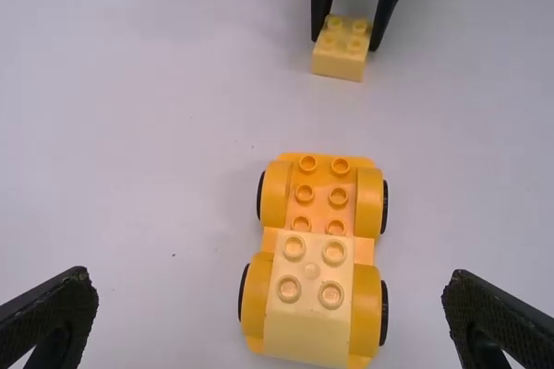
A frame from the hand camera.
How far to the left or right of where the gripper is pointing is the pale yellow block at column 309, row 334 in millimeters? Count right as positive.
+16
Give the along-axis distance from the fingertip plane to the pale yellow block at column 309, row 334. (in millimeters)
21
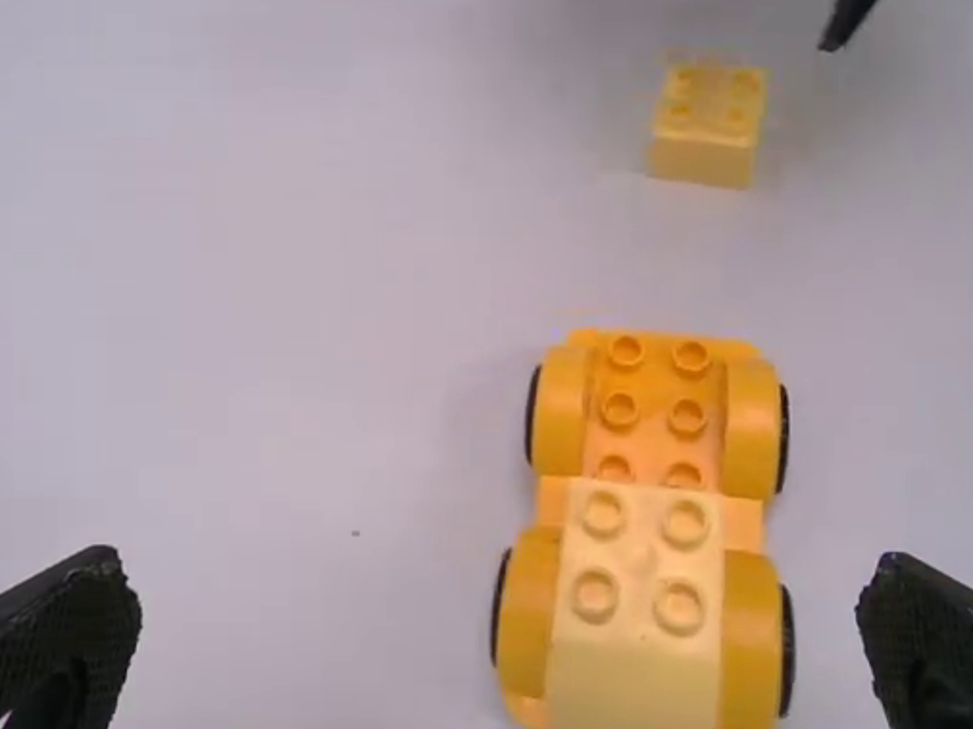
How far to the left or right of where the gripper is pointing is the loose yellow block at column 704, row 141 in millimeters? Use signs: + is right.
+64
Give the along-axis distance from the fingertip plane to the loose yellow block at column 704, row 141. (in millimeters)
159
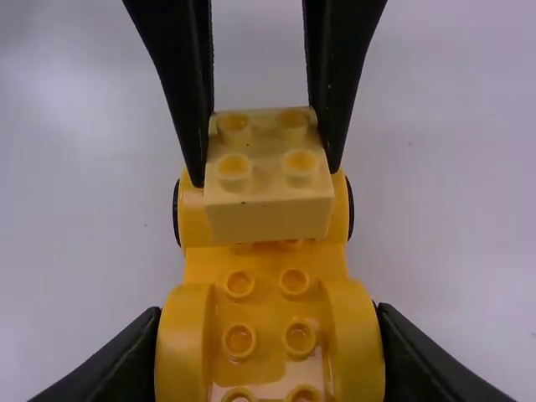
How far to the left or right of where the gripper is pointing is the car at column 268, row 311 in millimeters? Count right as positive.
-1
